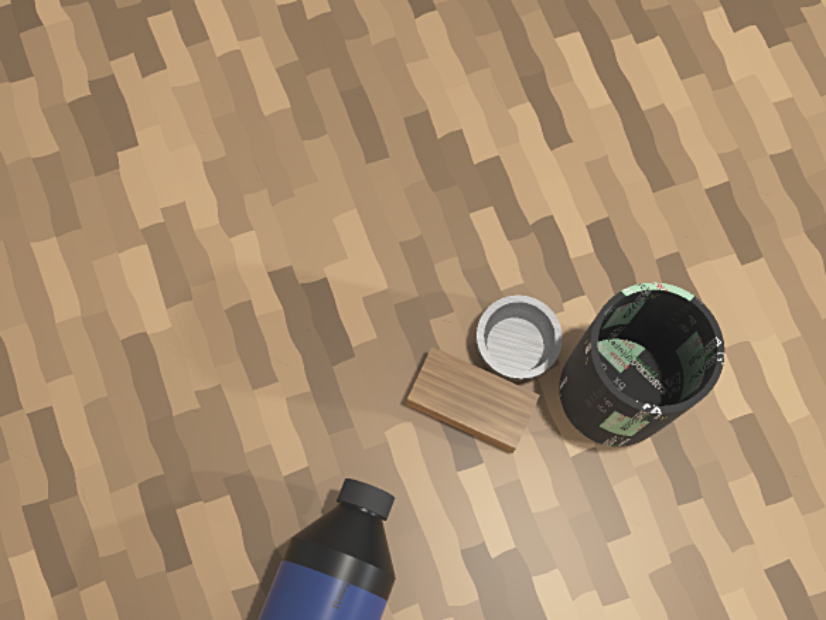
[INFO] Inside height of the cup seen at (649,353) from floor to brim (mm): 96
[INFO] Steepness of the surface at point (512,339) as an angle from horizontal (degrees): 0
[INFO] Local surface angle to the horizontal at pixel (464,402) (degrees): 0
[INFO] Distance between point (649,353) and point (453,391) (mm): 122
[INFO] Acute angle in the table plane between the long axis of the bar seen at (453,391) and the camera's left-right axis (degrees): 24
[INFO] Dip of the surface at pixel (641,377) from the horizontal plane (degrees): 0
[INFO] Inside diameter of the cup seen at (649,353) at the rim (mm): 62
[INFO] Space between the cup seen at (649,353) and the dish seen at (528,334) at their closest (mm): 6
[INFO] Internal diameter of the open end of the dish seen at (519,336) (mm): 42
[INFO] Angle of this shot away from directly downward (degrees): 17
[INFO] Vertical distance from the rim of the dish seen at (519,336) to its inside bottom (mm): 20
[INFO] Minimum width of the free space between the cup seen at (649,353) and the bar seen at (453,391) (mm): 14
